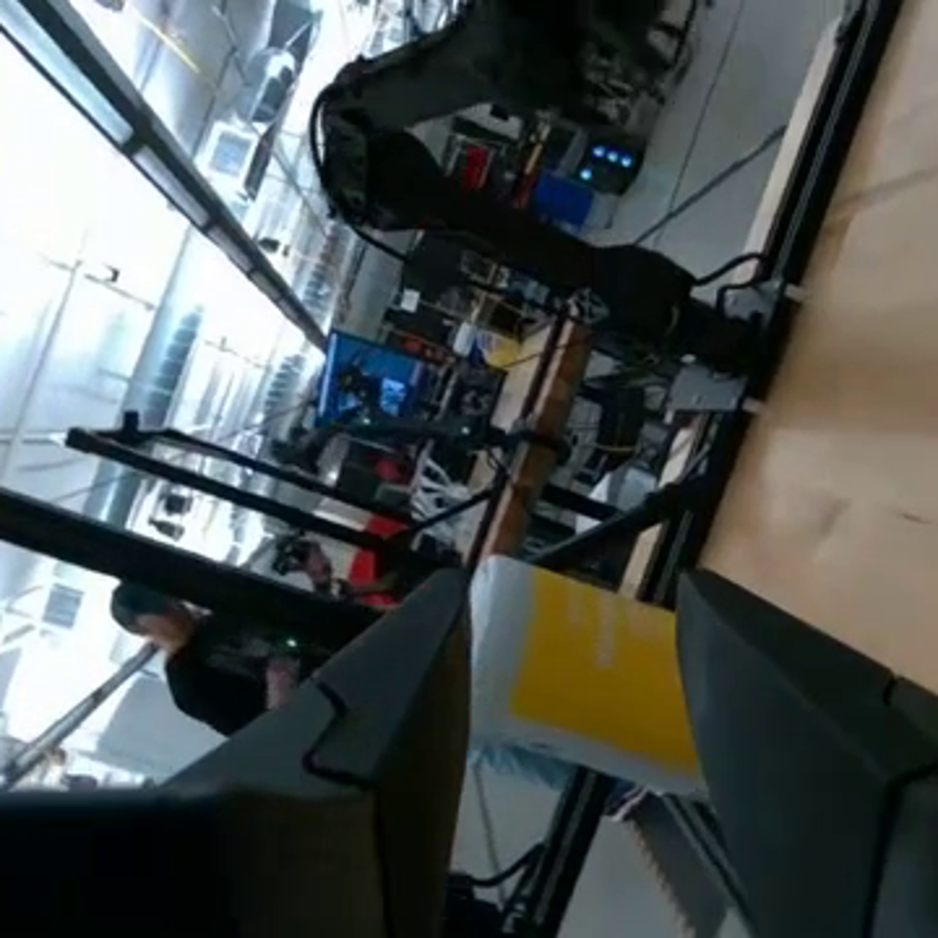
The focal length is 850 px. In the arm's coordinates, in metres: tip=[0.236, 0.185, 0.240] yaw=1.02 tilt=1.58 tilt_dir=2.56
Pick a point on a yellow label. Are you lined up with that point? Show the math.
Yellow label: pixel (597, 689)
Going straight down, the gripper lands: right of the image
Gap right in the image ≈ -0.198 m
Gap up in the image ≈ 0.314 m
Image right, in the arm's axes = (cos(yaw), sin(yaw)) = (cos(1.02), sin(1.02)) = (0.523, 0.852)
Image up, in the arm's axes = (-sin(yaw), cos(yaw)) = (-0.852, 0.523)
Move = gap right * image right + gap up * image up = -0.198 * (0.523, 0.852) + 0.314 * (-0.852, 0.523) = (-0.371, -0.004) m
Goal = tip + move = (0.236, 0.185) + (-0.371, -0.004) = (-0.135, 0.181) m
Length of the move = sqrt((-0.371)^2 + (-0.004)^2) = 0.371 m
Lined up (within 0.02 m)? 0.371 >= 0.02, so no
